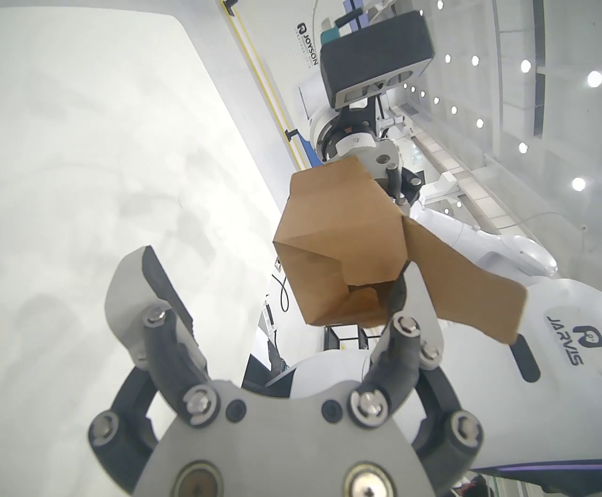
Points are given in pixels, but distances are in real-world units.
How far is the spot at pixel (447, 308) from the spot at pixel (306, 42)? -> 3.129 m.
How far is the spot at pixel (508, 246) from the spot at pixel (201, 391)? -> 0.611 m.
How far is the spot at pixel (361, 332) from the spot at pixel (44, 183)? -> 2.610 m.
